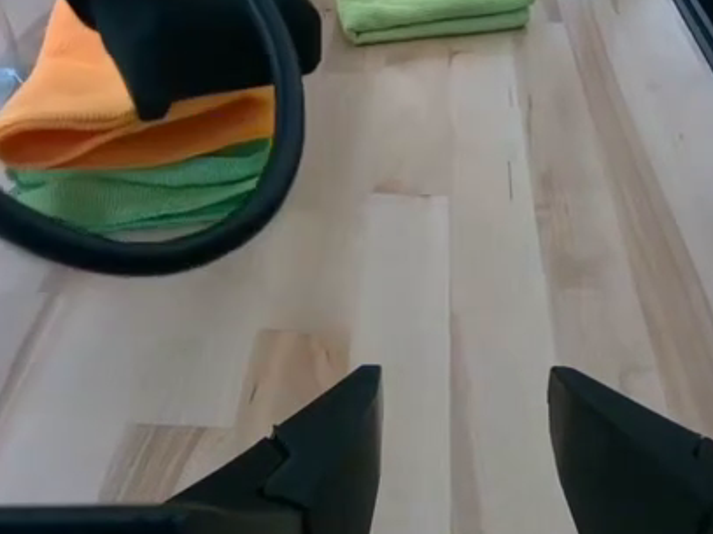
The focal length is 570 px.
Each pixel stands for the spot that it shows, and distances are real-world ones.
Q: distance between point (x=207, y=203) and point (x=9, y=417)?
13.1 centimeters
Q: distance between point (x=652, y=379) and point (x=312, y=149)?
22.2 centimeters
Q: distance between point (x=84, y=198) and point (x=127, y=317)?
7.5 centimeters
Work out how far point (x=652, y=379) is from the camera's viewpoint.
22.6 centimeters
